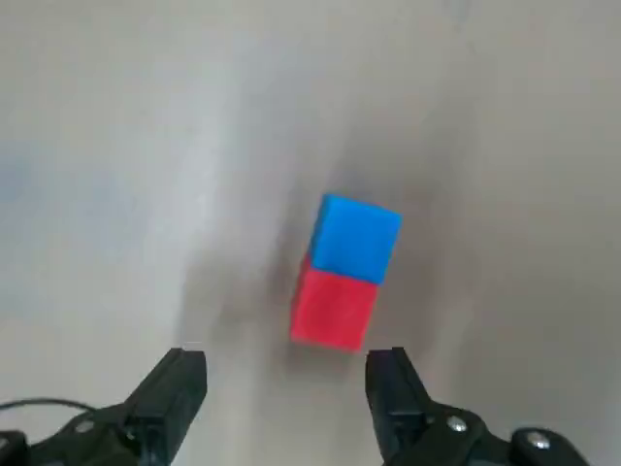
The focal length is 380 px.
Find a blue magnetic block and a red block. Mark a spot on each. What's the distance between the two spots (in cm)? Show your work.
Blue magnetic block: at (354, 237), depth ≈ 17.3 cm
Red block: at (333, 305), depth ≈ 17.6 cm
Offset in the image plane ≈ 3.3 cm
Depth offset = 17.6 − 17.3 = 0.3 cm
Total distance = √(offset in the image plane² + depth offset²) = √(3.3² + 0.3²) = 3.3 cm
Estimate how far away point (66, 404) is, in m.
0.206
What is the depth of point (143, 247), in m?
0.200
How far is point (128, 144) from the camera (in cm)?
19.3
